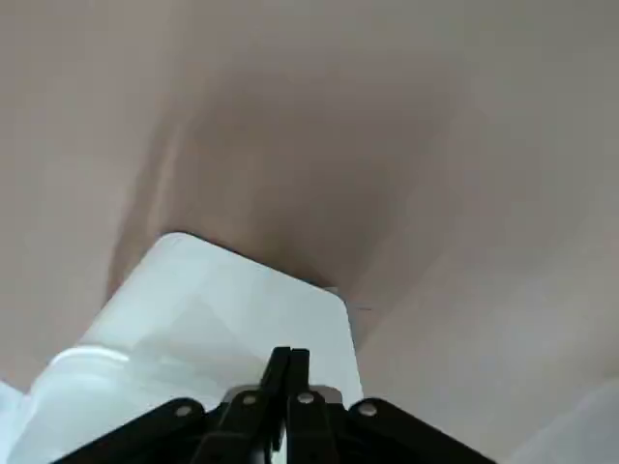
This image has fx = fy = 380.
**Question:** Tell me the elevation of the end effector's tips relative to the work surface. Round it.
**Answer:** ~4 inches.

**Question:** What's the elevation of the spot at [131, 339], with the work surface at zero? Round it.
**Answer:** ~4 inches.

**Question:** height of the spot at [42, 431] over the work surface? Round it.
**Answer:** ~5 inches.

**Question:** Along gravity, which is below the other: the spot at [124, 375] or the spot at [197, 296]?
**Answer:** The spot at [197, 296].

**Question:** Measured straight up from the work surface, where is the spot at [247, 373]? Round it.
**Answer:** ~4 inches.

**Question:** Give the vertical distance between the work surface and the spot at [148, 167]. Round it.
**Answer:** ~0 inches.

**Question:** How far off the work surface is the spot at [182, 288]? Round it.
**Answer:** ~2 inches.

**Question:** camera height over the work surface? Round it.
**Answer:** ~8 inches.

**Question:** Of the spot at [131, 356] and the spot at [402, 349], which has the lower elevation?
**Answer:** The spot at [402, 349].

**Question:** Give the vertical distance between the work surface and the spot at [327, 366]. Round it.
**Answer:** ~3 inches.

